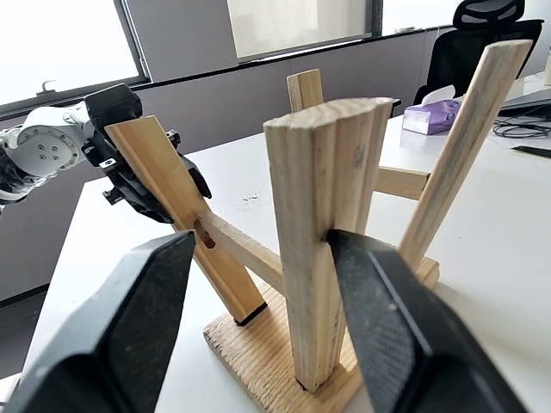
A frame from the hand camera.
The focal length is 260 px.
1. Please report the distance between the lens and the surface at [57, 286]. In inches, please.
16.0in
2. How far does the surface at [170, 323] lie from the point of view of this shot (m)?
0.081m
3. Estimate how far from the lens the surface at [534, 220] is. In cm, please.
34.5cm
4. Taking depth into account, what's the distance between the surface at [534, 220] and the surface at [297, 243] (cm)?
41.2cm
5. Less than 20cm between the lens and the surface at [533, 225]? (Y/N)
N
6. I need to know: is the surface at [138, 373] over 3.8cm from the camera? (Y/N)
Y
